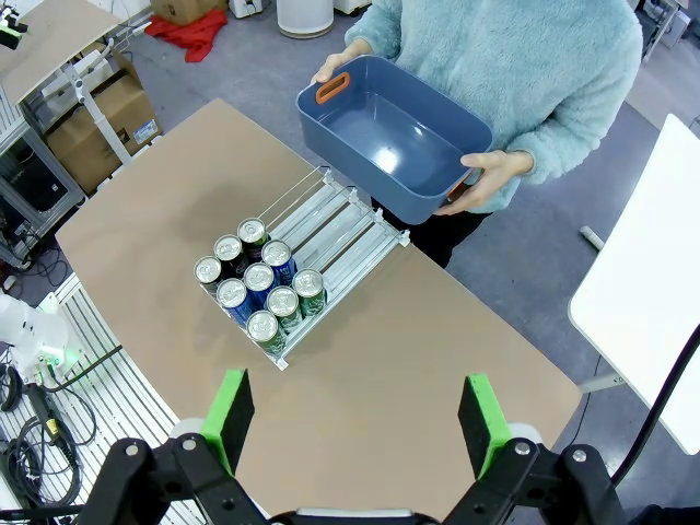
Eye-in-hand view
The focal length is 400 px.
I need to know which of the dispenser at (345, 224) and the cans at (259, 287) is farther from the camera.

The dispenser

Which is the more faraway one, the spot at (124, 84) or the spot at (652, 74)?

The spot at (652, 74)

What's the as-the-crow-flies distance from the spot at (520, 405) to the dispenser at (345, 224) in m?

About 0.527 meters

